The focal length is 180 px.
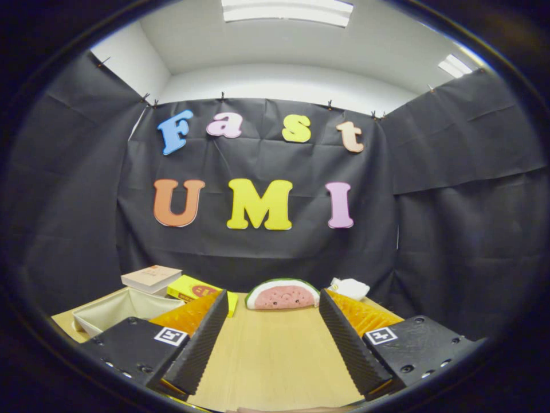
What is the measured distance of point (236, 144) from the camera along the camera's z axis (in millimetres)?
1105

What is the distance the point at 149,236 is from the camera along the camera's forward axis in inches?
36.35

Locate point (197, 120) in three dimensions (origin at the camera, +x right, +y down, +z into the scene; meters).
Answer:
(-0.574, -0.733, 1.140)

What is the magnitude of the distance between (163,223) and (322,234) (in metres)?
0.951

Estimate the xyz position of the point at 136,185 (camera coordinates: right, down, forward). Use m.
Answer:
(-0.932, -0.166, 0.976)

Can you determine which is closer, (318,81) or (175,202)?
(175,202)

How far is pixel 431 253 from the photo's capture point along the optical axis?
2.375 ft

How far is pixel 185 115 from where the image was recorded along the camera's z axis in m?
1.148

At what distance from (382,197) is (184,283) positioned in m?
1.252

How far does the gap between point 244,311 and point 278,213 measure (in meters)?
0.617

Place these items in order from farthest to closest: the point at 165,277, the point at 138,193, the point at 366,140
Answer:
1. the point at 366,140
2. the point at 138,193
3. the point at 165,277

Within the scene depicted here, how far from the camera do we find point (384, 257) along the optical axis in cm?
100.4

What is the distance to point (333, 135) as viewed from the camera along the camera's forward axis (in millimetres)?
1176

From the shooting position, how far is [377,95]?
4.240ft

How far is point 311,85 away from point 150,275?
1.942 metres

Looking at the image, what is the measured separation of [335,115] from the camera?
1.227 m

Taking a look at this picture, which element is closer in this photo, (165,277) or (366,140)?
(165,277)
